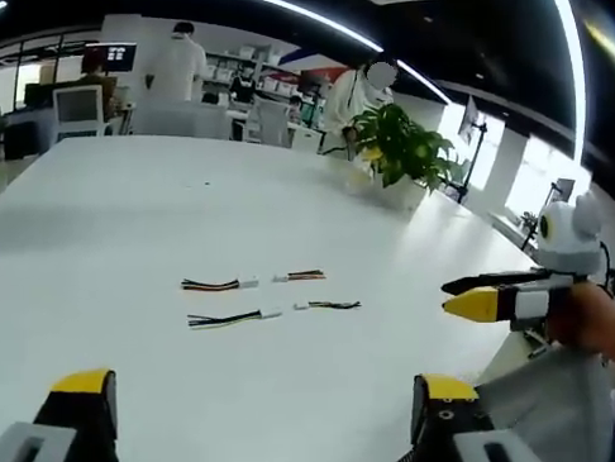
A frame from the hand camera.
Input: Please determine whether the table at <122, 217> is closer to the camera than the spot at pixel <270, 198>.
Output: Yes.
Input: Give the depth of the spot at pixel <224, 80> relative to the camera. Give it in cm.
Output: 496.9 cm.
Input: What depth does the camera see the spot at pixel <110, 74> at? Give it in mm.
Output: 2155 mm.
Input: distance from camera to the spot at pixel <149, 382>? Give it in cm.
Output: 16.0 cm.
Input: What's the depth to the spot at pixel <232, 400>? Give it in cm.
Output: 17.7 cm.
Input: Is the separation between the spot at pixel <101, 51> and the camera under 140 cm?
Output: No.
